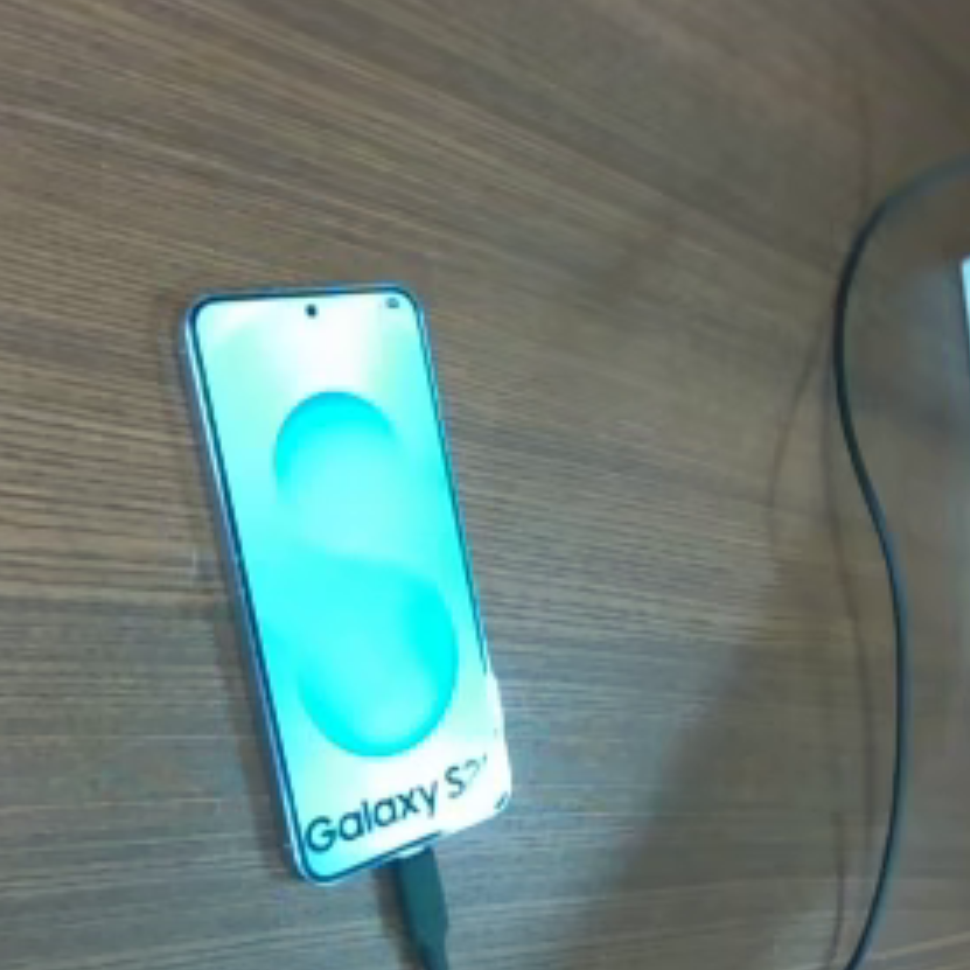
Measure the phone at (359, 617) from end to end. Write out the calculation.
Physical size ~ 14.5 cm
Edges: (295, 294), (407, 853)
Apparent size = sqrt((407 - 295)**2 + (853 - 294)**2) = 570 px
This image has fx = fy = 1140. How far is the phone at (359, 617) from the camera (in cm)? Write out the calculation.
Distance from the camera = focal length * physical size / apparent size = 1140 * 14.5 / 570 = 29.0 cm
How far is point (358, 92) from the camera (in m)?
0.307
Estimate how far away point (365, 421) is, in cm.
29.3
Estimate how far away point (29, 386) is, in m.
0.248
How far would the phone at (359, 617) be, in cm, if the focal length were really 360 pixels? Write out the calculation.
Distance from the camera = focal length * physical size / apparent size = 360 * 14.5 / 570 = 9.2 cm
